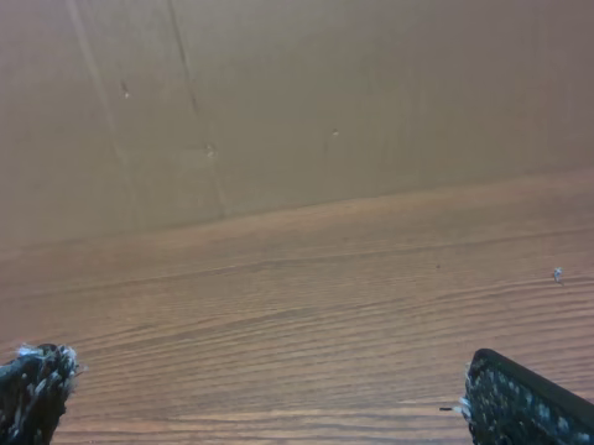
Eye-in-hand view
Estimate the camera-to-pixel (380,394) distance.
303 millimetres
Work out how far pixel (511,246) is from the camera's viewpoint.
446 millimetres
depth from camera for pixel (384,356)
336 millimetres
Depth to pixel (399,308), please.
386 millimetres
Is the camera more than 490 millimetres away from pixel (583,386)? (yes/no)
No
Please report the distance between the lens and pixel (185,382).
344 millimetres
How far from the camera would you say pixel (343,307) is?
401 millimetres
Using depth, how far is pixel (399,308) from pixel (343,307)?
53 millimetres
